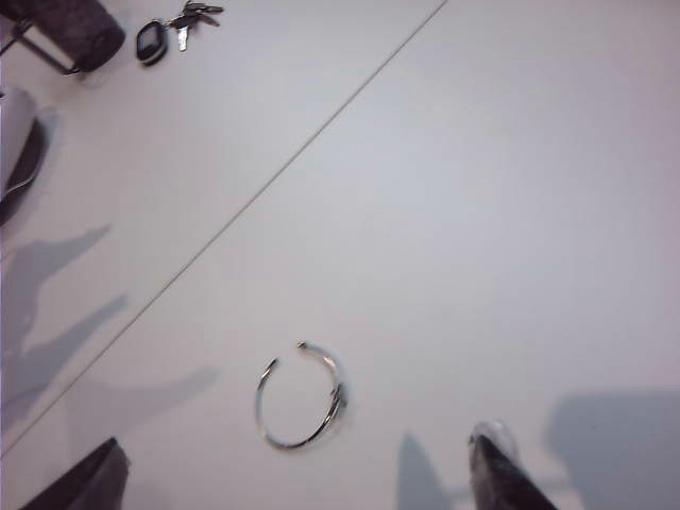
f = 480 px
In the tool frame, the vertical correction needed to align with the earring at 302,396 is 12.4 cm down.
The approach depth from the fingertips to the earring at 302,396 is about 12.3 cm.
